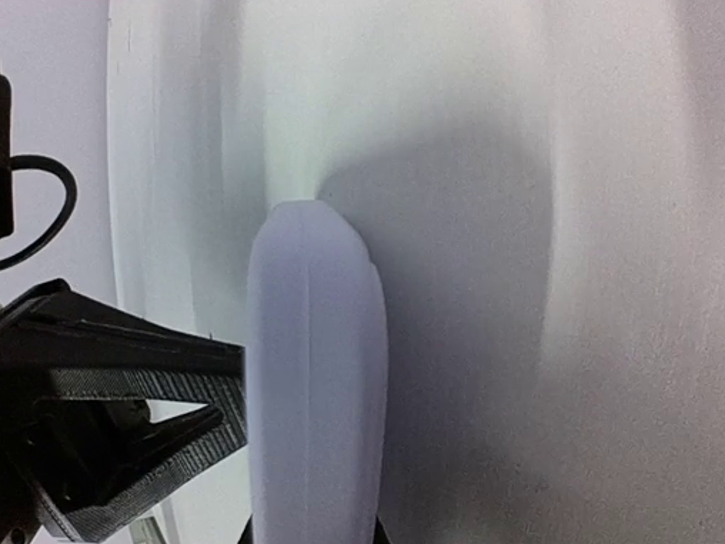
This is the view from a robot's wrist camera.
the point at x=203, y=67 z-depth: 7 inches
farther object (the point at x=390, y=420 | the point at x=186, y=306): the point at x=186, y=306
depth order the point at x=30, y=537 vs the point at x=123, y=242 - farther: the point at x=123, y=242
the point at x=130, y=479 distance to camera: 5 inches
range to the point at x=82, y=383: 4 inches
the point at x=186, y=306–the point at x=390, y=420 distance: 6 inches
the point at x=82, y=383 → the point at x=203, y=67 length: 5 inches
